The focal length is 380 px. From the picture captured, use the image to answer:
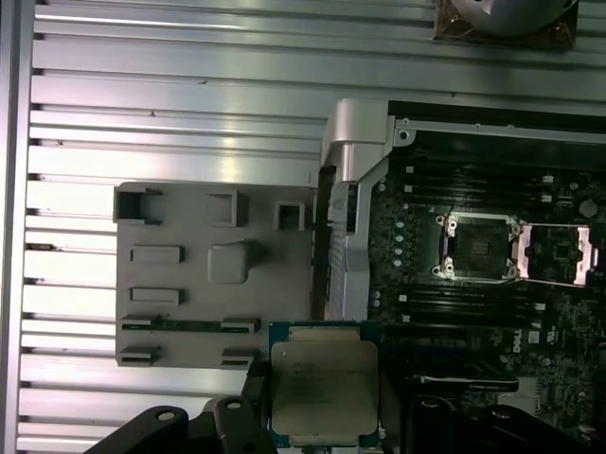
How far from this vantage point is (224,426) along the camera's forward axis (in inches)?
3.90

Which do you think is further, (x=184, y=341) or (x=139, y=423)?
(x=184, y=341)

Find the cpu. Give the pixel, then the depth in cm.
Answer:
(324, 390), 14.9 cm

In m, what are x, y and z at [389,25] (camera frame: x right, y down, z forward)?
(0.101, -0.238, 0.426)

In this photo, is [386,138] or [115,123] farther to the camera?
[115,123]

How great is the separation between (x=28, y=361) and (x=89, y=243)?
154mm

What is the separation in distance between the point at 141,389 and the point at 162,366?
40 mm

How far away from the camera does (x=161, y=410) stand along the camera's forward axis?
105 mm

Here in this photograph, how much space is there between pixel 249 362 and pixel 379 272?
0.170 metres

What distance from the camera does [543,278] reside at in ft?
1.345

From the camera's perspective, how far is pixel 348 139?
0.258m

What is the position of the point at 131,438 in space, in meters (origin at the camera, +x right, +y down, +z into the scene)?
(-0.042, 0.051, 0.092)

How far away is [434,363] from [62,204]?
441mm

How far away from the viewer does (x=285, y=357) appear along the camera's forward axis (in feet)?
0.491

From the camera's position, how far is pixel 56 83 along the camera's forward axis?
42.0 cm

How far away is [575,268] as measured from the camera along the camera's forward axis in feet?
1.212

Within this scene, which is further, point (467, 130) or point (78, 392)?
point (78, 392)

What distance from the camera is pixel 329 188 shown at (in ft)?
1.327
